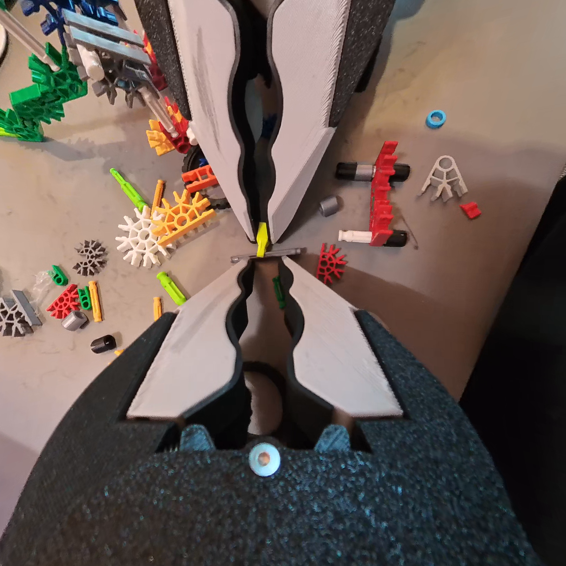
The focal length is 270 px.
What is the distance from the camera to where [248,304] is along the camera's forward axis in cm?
15.3

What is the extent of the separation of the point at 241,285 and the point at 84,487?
0.251 feet

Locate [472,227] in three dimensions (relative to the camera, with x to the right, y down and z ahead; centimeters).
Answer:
(10.1, -2.9, 14.9)

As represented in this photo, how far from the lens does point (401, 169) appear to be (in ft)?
0.488

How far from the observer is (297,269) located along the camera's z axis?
0.397ft

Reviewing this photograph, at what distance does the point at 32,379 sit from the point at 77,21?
0.605 feet

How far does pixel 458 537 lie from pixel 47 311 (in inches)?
8.26

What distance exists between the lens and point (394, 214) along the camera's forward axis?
0.154 metres

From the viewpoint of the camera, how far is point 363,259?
0.151 meters

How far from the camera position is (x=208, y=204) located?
154 mm

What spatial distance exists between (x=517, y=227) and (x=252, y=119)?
0.150m

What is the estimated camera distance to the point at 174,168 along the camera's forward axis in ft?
0.555

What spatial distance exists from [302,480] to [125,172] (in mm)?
197

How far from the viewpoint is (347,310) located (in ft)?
0.317

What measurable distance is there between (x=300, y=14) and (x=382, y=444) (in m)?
0.127

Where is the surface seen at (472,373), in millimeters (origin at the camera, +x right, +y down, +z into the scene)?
(95, 46, 139)

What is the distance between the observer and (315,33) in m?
0.092

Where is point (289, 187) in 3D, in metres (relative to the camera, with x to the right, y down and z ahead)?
(0.002, -0.043, 0.122)
